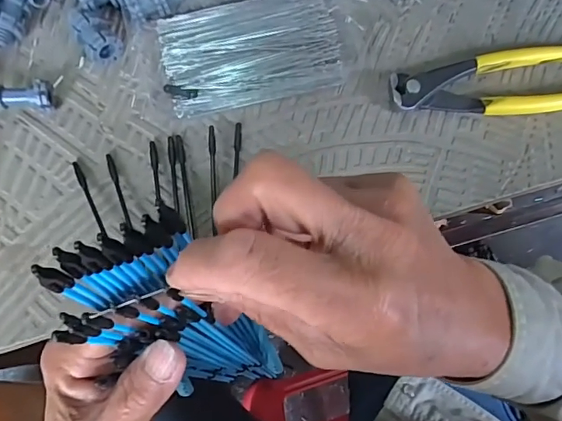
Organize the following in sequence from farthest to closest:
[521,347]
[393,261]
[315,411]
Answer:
[315,411], [521,347], [393,261]

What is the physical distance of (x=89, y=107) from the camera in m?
0.342

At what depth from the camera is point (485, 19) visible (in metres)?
0.339

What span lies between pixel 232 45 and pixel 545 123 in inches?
8.97

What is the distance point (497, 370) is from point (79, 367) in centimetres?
18.5

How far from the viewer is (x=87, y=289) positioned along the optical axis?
20.7 cm

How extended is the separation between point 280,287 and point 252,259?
0.012 m

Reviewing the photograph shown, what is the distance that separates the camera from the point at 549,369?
205mm

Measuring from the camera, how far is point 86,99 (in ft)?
1.129

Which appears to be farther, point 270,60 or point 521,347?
point 270,60

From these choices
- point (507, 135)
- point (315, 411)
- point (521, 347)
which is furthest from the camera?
point (315, 411)

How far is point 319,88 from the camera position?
0.334 meters

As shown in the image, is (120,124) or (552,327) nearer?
(552,327)

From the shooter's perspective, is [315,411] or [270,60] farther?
[315,411]

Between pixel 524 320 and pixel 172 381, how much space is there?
0.153 metres

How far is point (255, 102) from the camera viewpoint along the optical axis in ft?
1.103

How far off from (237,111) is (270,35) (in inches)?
2.42

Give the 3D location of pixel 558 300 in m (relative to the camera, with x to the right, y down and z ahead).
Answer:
(0.140, 0.046, 0.224)

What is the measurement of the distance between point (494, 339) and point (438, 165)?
0.154 metres

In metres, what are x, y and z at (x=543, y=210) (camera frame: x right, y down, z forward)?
(0.526, -0.001, 0.897)

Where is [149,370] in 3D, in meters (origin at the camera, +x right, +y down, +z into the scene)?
(-0.052, 0.065, 0.194)

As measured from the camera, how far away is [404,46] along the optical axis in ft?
1.111

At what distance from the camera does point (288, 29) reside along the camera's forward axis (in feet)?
1.126
